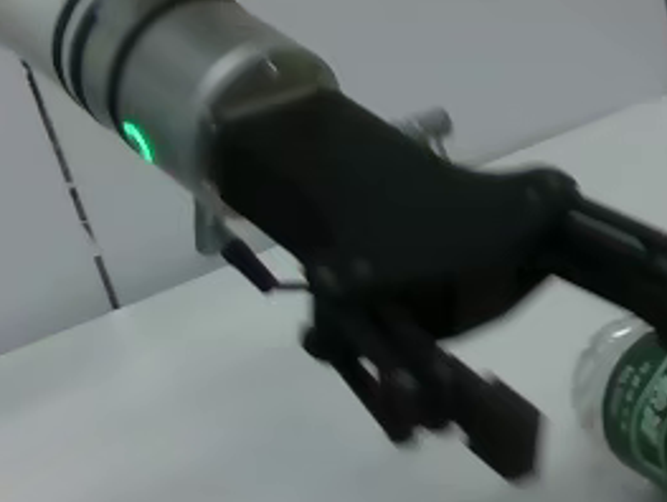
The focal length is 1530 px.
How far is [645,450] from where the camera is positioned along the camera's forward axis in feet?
1.755

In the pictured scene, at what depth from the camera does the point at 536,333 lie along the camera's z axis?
734 mm

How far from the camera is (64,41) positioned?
0.501 meters

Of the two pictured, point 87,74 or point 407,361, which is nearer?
point 407,361

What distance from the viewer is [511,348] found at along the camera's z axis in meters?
0.728

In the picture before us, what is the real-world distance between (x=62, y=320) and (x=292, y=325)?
186 millimetres

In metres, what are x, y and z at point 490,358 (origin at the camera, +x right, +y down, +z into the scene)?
(0.074, 0.051, 0.722)

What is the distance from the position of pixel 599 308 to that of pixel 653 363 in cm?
20.1

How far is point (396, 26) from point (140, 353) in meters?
0.264

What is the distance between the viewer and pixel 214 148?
0.452 metres

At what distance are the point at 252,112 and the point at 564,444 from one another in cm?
24.5

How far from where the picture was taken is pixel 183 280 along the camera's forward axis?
967 mm

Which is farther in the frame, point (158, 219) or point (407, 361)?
point (158, 219)

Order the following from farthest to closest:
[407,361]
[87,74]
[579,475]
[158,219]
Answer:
1. [158,219]
2. [579,475]
3. [87,74]
4. [407,361]

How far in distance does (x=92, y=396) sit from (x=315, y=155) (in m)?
0.414

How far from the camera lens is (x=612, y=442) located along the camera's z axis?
1.823 feet

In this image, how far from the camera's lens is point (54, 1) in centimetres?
50.7

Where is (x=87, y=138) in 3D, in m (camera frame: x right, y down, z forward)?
(-0.147, -0.067, 0.916)

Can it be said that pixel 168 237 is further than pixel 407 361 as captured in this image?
Yes

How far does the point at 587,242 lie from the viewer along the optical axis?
0.424m

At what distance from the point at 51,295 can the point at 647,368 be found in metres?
0.486

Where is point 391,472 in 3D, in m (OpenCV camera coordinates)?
(0.025, 0.094, 0.648)

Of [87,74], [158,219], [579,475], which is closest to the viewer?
[87,74]
